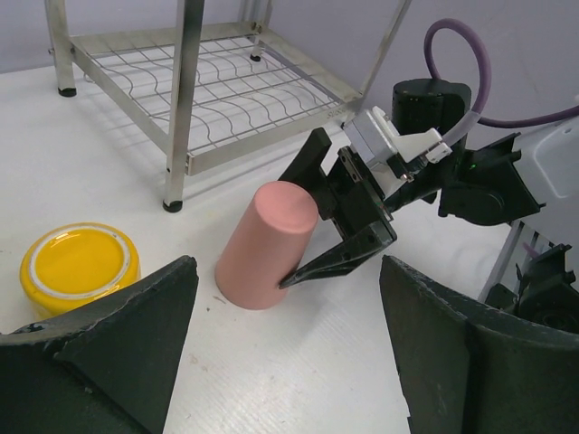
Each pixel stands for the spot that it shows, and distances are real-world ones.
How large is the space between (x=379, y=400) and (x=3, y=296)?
14.67 inches

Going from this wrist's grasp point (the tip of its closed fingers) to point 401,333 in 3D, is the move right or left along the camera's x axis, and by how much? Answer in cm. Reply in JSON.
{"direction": "right", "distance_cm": 3.8}

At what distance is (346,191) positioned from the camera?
1.153ft

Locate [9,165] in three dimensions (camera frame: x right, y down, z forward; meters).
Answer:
(-0.328, -0.065, 0.410)

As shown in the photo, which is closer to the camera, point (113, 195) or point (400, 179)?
point (400, 179)

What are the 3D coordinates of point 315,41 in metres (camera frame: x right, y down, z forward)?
(0.053, -0.374, 0.735)

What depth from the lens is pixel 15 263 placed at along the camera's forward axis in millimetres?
341

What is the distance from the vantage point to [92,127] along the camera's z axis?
48.7 cm

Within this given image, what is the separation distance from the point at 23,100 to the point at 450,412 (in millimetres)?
604

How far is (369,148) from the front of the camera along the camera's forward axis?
267 mm

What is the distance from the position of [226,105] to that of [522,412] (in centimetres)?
61.9

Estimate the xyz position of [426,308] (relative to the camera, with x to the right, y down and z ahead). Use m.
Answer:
(0.038, 0.024, 0.098)

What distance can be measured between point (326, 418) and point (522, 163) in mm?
287

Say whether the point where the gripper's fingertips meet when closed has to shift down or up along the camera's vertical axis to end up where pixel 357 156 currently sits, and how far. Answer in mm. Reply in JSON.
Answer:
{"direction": "up", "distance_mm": 75}

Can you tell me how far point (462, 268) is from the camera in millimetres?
524

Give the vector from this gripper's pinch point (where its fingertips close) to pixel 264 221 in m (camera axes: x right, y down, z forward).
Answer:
(-0.022, -0.018, 0.152)

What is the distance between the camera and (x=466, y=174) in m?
0.321

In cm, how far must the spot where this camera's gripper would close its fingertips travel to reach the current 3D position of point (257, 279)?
20.3

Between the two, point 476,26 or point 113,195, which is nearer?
point 113,195

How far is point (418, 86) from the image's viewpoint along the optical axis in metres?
0.319

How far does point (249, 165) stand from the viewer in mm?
533

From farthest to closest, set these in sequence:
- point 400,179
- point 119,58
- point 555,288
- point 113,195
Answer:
point 119,58
point 113,195
point 555,288
point 400,179

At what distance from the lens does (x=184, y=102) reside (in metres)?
0.340

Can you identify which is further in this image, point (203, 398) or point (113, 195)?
point (113, 195)

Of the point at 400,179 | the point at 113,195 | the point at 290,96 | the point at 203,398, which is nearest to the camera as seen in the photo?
the point at 400,179

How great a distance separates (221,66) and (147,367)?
2.284 ft

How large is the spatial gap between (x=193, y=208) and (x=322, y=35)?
19.31 inches
